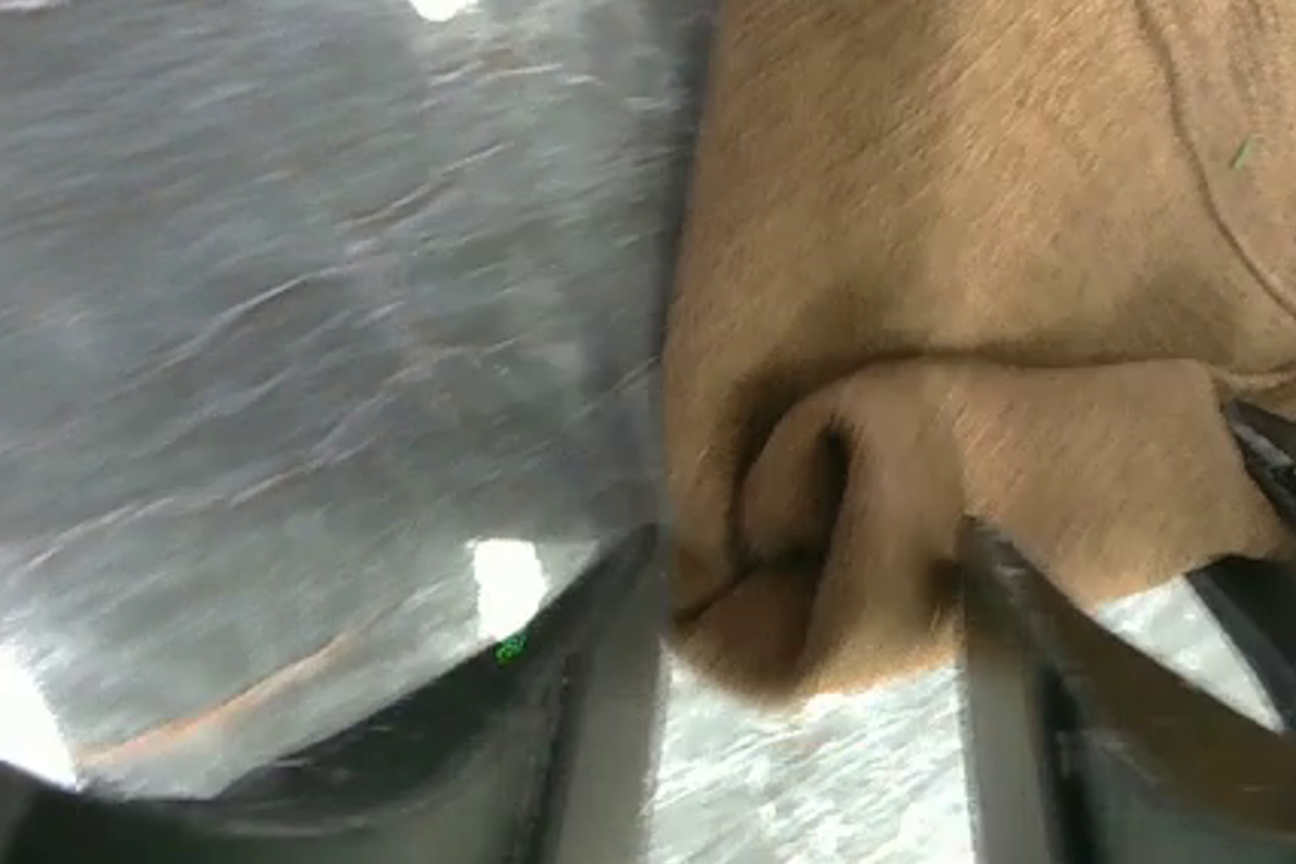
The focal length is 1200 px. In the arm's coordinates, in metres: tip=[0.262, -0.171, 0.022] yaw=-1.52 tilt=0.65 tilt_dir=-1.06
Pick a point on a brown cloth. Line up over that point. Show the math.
Brown cloth: pixel (1254, 34)
Where the gripper would land: (809, 555)
Offset right in the picture ≈ 0.090 m
Offset up in the picture ≈ 0.045 m
Picture right, in the arm's axes = (cos(yaw), sin(yaw)) = (cos(-1.52), sin(-1.52)) = (0.051, -0.999)
Picture up, in the arm's axes = (-sin(yaw), cos(yaw)) = (0.999, 0.051)
Move = offset right × picture right + offset up × picture up = 0.090 × (0.051, -0.999) + 0.045 × (0.999, 0.051) = (0.050, -0.088) m
Goal = tip + move = (0.262, -0.171) + (0.050, -0.088) = (0.312, -0.259) m
Distance to move = √(0.050² + (-0.088)²) = 0.101 m
Already lined up (within 0.02 m)? 0.101 ≥ 0.02, so no
